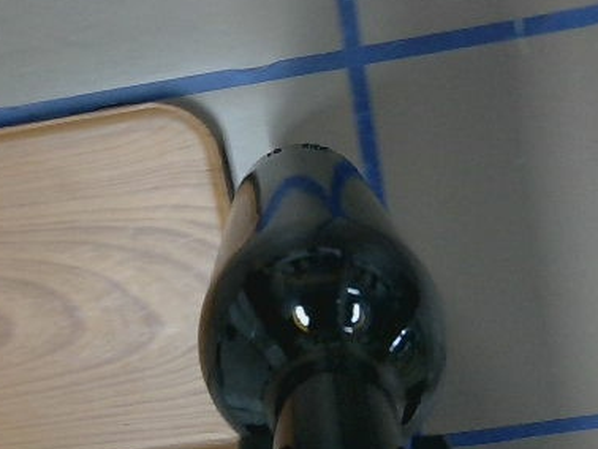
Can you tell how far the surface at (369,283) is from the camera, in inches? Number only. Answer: 8.0
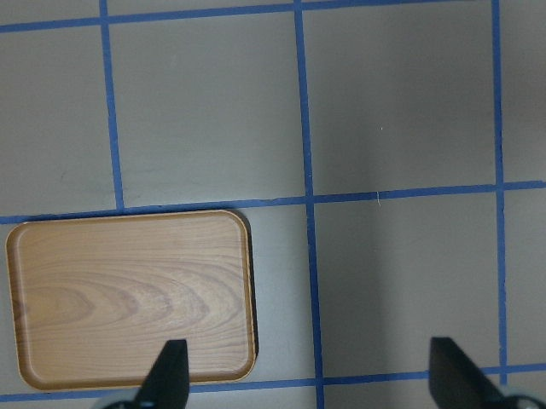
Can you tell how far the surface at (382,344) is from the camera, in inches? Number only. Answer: 20.3
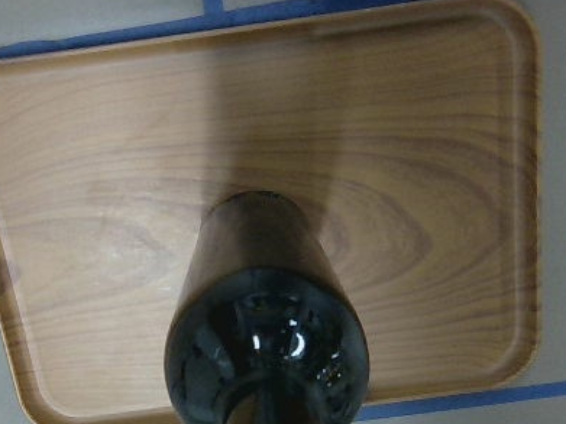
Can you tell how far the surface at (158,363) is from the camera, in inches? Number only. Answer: 15.5
